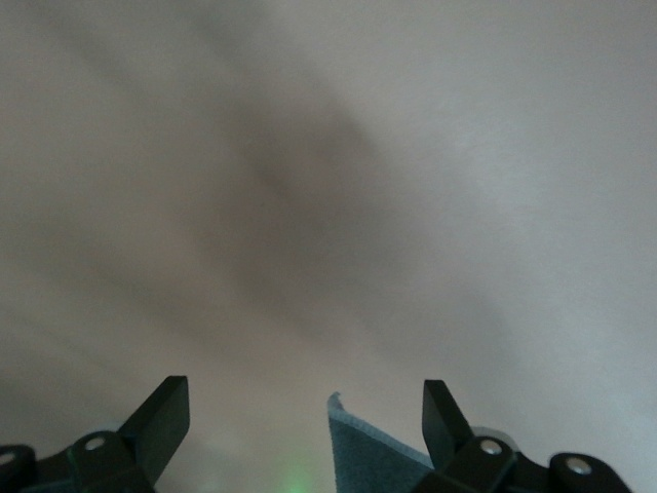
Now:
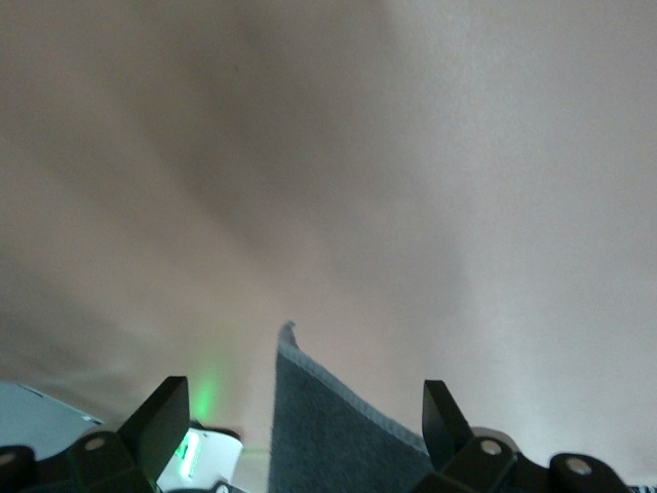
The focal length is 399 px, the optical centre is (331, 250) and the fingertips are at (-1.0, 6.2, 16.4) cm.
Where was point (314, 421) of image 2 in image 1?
[366, 466]
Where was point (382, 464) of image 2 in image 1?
out of view
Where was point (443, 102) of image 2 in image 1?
[433, 186]
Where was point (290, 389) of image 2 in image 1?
[342, 444]
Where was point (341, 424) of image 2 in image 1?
[389, 466]
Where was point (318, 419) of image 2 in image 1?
[369, 464]
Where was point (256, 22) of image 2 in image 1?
[269, 169]
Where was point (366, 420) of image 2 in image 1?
[410, 460]
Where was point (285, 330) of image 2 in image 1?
[332, 399]
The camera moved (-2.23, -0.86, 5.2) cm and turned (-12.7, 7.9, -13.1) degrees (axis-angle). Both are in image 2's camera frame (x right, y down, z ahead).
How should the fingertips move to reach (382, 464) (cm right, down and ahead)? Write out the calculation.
Same point in image 1: out of view, so can't triangulate
Estimated depth ~ 18.1 cm
Right of the camera = (x - centre x) * depth / focal length = (382 - 331) * 18.1 / 399 = 2.3 cm
Down from the camera = (y - centre y) * depth / focal length = (464 - 250) * 18.1 / 399 = 9.7 cm
Offset = (right, down, depth) - fingertips = (2.3, 9.7, 18.1) - (-1.0, 6.2, 16.4) = (3.3, 3.5, 1.7) cm
Is that point where the fingertips would close? no
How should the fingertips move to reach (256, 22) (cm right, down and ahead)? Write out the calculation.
Same point in image 1: (269, 169)
Lens distortion: small, but the point shifts too little to triangulate reliably
Estimated depth ~ 26.7 cm
Right of the camera ~ -5.1 cm
Down from the camera ~ -15.5 cm
Offset = (right, down, depth) - fingertips = (-5.1, -15.5, 26.7) - (-1.0, 6.2, 16.4) = (-4.1, -21.7, 10.3) cm
Is that point where the fingertips would close? no
